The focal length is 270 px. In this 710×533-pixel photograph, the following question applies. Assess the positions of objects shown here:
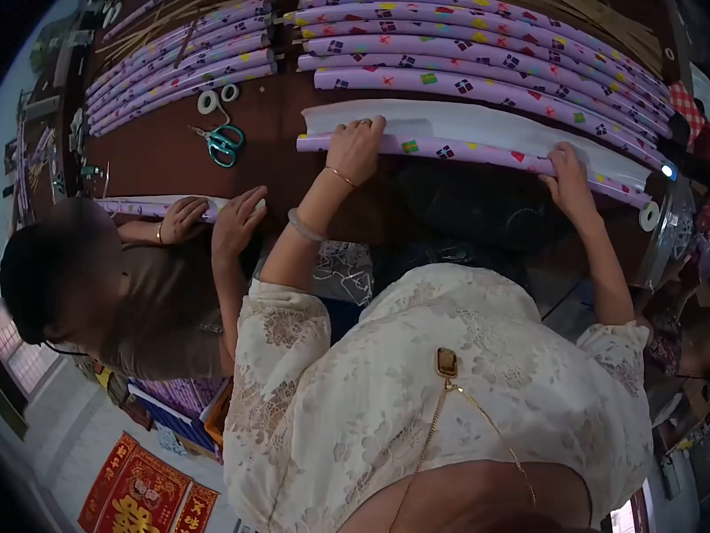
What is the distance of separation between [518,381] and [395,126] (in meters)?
0.381

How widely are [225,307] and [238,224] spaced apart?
15.8 centimetres

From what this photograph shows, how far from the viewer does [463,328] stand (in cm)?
22.1

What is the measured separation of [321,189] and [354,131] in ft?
0.310

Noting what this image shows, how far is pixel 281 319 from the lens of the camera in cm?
31.3

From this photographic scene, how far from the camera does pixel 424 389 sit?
0.592ft

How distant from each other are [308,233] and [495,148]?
30.8 cm

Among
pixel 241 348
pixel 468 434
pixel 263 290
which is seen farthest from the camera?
pixel 263 290

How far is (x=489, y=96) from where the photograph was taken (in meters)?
0.317

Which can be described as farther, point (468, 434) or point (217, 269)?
point (217, 269)

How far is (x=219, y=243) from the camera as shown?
44.1 centimetres

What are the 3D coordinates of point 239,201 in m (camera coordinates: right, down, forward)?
(-0.197, -0.109, 0.424)

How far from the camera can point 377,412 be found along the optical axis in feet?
0.555

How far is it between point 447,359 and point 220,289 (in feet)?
1.362

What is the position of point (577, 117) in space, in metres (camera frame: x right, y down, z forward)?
(0.359, -0.252, 0.282)

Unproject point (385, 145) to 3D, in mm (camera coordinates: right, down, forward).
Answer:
(44, -181, 377)

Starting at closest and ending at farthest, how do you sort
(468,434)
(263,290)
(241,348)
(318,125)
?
(468,434) < (241,348) < (263,290) < (318,125)

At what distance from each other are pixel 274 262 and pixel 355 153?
181 millimetres

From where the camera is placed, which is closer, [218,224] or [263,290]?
[263,290]

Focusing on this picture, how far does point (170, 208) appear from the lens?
1.691 ft

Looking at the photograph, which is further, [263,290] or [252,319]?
[263,290]

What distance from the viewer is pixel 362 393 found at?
0.184 metres

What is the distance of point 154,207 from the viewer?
1.831 ft
